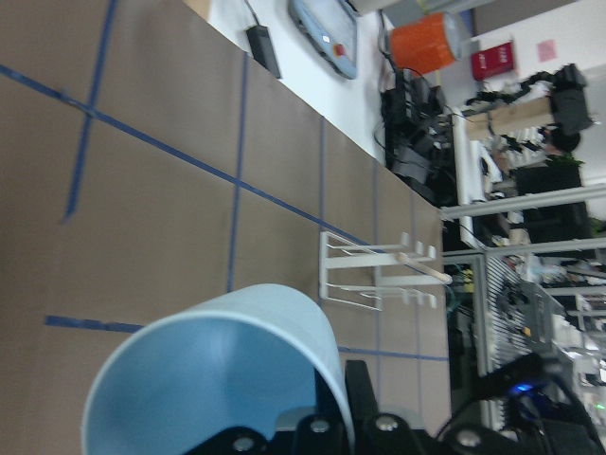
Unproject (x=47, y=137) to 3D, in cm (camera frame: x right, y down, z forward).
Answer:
(-27.3, -9.7, 46.3)

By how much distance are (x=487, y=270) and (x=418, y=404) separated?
1.025m

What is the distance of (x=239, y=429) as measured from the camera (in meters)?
0.108

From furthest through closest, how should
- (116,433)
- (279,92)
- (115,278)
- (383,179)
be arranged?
(383,179), (279,92), (115,278), (116,433)

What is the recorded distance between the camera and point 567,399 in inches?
15.43

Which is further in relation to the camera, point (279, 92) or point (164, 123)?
point (279, 92)

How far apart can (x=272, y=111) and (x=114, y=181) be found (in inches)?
13.95

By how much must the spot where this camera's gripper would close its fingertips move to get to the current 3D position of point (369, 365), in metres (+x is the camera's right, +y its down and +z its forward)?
(0.128, 0.240, 0.800)

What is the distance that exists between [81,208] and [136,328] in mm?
153

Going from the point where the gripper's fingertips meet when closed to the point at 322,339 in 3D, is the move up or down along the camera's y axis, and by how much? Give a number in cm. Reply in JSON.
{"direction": "up", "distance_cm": 2.0}

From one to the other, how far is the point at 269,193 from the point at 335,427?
65.6 cm

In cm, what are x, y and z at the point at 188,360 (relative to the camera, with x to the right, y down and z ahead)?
(-5.0, 5.6, 18.6)

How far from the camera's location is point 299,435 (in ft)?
0.359

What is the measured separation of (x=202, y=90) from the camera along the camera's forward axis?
25.82 inches

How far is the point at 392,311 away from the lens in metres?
1.088

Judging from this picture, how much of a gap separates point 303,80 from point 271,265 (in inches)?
20.01

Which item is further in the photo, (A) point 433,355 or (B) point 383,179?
(A) point 433,355

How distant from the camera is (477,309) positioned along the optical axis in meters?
1.939

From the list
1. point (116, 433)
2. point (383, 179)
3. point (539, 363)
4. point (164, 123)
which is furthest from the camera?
point (383, 179)

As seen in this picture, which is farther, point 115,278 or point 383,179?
point 383,179

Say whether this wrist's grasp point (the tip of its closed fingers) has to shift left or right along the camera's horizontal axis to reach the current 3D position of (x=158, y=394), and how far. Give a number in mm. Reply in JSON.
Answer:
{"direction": "left", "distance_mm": 69}

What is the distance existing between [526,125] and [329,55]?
4.696 feet

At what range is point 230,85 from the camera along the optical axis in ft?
2.325

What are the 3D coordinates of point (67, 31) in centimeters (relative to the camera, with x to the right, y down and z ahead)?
(-26.9, -22.3, 49.5)

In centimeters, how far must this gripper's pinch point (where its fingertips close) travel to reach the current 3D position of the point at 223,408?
6.3

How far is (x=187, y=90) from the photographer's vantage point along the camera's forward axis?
63.1 cm

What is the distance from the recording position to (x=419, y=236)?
4.285 feet
